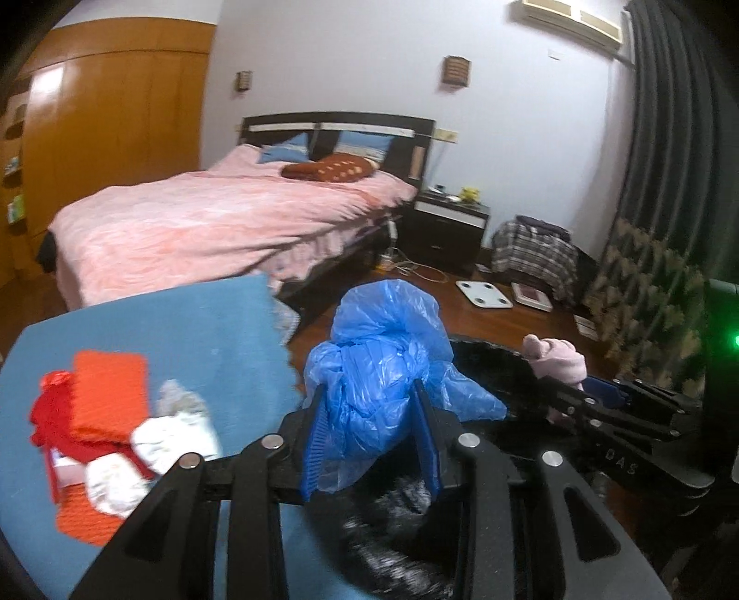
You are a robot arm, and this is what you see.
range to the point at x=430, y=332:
14 cm
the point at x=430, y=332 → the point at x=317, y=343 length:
102 cm
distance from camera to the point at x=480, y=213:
159 cm
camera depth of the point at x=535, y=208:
171 cm
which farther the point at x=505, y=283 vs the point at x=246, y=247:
the point at x=505, y=283
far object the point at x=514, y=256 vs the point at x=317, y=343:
the point at x=514, y=256
